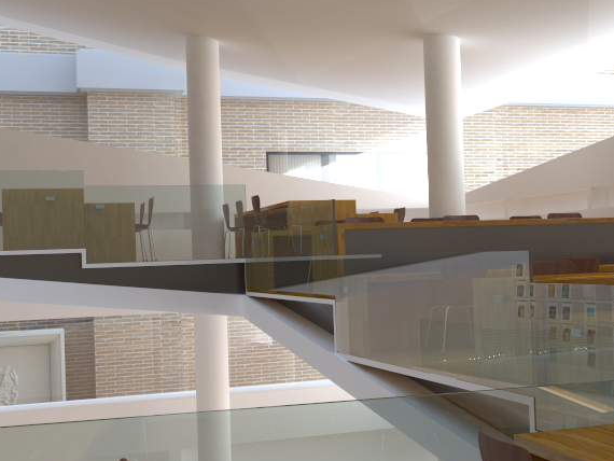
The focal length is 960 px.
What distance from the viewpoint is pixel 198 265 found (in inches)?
400

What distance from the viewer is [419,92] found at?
46.9ft

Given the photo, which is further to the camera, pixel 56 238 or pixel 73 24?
pixel 73 24

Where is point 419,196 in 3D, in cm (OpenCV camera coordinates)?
(185, -56, 1558)

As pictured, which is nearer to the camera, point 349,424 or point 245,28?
point 349,424

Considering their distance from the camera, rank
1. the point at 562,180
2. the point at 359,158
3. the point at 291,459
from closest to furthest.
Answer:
the point at 291,459
the point at 562,180
the point at 359,158

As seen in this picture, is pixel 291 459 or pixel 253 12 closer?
pixel 291 459

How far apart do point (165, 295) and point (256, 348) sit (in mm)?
5169

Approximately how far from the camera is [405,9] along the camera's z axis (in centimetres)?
1003

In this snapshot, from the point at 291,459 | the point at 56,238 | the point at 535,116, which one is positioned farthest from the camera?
the point at 535,116

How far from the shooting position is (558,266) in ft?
20.5

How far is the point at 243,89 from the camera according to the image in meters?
14.9

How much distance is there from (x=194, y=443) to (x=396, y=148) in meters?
12.3

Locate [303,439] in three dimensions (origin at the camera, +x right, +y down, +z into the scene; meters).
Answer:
(-0.01, 0.79, 3.60)

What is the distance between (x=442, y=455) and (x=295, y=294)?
521cm

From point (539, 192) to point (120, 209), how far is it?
220 inches

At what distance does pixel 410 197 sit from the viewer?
15283 millimetres

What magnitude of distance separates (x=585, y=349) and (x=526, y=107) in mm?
8878

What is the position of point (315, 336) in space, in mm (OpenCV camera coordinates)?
(72, 910, 8215)

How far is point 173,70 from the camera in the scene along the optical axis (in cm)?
1462

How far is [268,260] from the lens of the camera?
9.25m

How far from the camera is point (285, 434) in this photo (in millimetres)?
3591

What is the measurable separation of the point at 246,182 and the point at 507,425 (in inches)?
437
